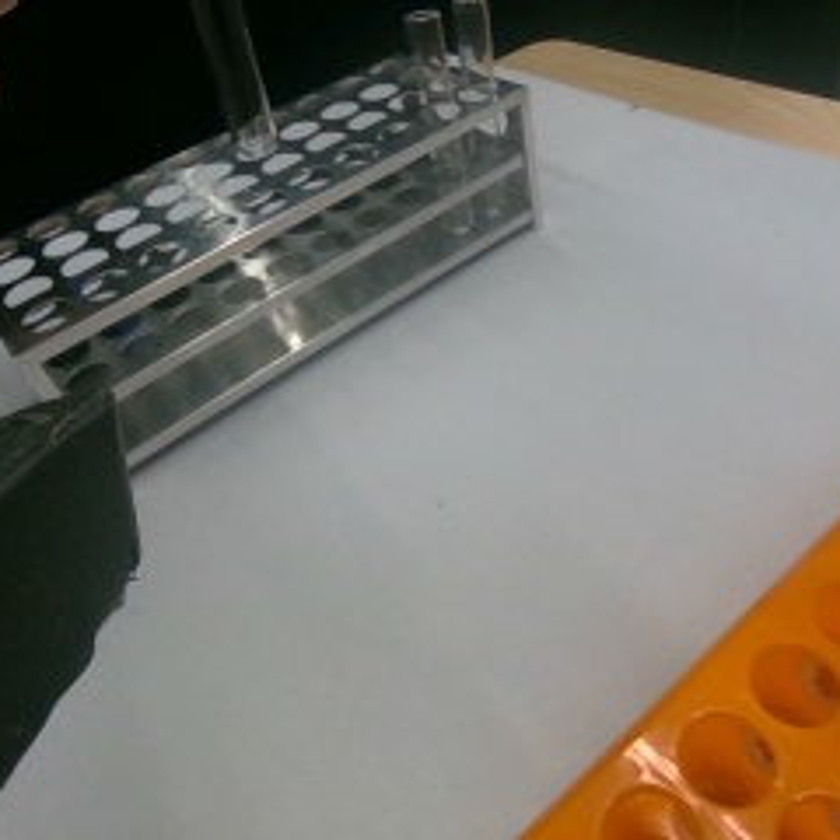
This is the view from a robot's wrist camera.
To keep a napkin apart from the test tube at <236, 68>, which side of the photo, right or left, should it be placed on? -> right
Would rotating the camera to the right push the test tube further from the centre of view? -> yes
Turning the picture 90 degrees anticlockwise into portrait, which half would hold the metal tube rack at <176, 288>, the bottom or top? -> bottom
